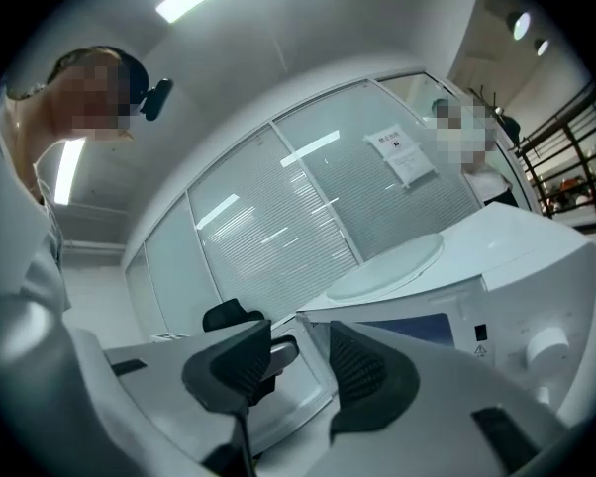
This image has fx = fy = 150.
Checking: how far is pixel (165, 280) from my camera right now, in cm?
131.5 cm.
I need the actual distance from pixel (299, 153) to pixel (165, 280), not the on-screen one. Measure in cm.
186.6 cm.
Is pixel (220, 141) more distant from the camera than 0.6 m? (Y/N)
Y.
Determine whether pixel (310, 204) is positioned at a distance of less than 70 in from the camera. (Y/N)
Y.
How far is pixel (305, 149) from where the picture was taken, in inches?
41.7 in.
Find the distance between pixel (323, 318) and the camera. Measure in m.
0.270 m.
